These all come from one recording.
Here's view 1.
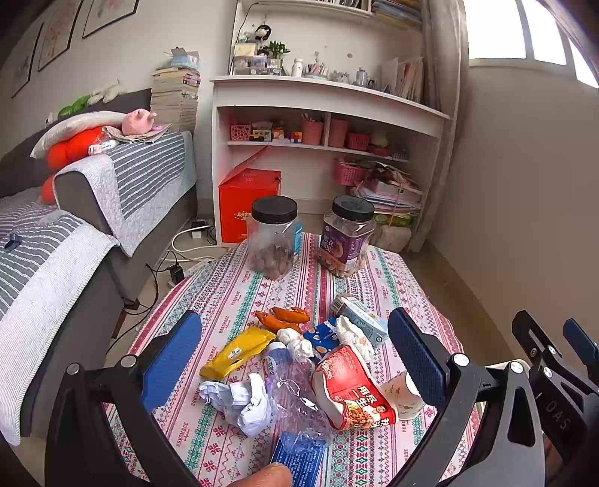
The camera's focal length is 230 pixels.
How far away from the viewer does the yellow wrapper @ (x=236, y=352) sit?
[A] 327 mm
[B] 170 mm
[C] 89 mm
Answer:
[A] 327 mm
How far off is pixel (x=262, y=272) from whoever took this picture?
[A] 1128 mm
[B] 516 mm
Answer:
[B] 516 mm
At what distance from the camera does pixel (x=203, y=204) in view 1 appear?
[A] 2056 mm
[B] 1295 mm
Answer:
[B] 1295 mm
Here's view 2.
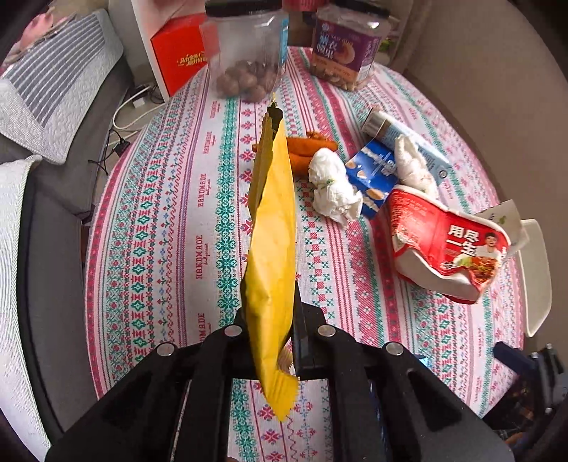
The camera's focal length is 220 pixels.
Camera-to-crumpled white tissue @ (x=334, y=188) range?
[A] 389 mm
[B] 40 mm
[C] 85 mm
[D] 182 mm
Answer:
[D] 182 mm
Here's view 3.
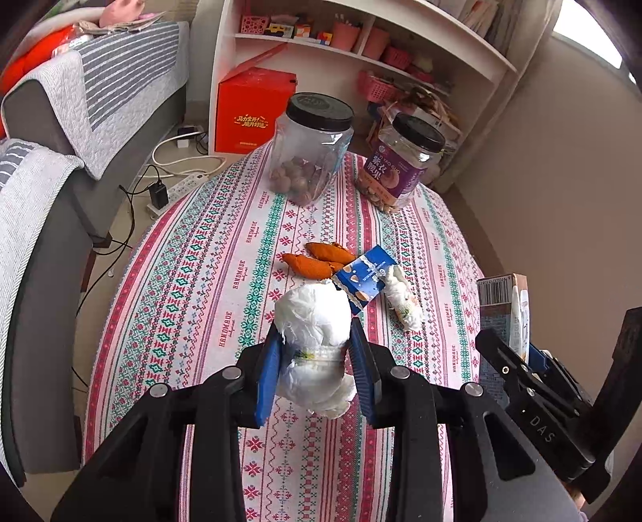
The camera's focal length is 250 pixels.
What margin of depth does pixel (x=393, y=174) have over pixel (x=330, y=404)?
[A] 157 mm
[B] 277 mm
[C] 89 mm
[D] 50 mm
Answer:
[B] 277 mm
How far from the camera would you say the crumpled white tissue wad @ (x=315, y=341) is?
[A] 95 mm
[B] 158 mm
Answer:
[A] 95 mm
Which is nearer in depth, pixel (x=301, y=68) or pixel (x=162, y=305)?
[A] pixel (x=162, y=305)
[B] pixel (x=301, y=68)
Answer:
[A] pixel (x=162, y=305)
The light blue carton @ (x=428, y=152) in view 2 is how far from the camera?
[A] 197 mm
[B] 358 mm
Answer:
[A] 197 mm
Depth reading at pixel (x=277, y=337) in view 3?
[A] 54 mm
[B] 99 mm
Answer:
[B] 99 mm
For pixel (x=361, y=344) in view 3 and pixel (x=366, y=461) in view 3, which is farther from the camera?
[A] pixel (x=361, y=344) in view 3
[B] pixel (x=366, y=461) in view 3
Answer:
[B] pixel (x=366, y=461) in view 3
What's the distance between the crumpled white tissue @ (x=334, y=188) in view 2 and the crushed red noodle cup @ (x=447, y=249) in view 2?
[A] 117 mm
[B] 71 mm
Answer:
[A] 117 mm
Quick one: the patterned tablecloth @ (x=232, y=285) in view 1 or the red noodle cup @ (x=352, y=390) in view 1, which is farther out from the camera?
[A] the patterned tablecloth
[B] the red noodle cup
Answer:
[A] the patterned tablecloth
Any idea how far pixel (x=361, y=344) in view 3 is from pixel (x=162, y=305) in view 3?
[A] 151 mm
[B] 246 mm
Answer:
[B] 246 mm
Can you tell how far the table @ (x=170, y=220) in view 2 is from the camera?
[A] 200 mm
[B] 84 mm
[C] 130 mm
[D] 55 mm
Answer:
[A] 200 mm
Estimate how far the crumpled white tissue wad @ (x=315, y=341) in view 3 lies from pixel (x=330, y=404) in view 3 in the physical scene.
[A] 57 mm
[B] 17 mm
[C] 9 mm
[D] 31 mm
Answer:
[D] 31 mm
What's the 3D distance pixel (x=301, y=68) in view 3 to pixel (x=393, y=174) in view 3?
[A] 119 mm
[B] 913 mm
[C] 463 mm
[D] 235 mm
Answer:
[B] 913 mm
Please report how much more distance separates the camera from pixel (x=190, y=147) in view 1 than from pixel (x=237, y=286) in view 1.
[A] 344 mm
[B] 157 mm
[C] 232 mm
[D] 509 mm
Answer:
[D] 509 mm
